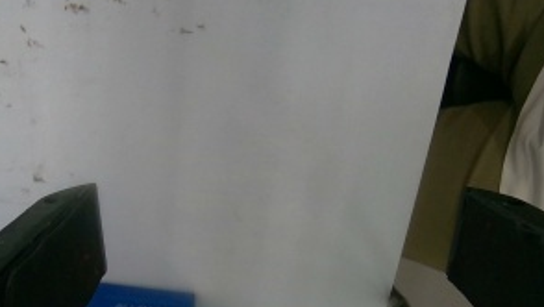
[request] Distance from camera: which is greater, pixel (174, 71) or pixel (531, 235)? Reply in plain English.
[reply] Pixel (174, 71), I'd say.
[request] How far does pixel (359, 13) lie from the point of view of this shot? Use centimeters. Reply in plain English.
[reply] Maybe 24.9 cm.
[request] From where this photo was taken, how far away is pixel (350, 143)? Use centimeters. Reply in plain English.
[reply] Close to 26.7 cm.
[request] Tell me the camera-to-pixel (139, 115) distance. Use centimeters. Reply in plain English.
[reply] About 25.7 cm.
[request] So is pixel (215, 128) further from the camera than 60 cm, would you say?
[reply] nope
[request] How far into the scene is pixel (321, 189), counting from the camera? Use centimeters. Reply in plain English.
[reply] 27.3 cm from the camera.
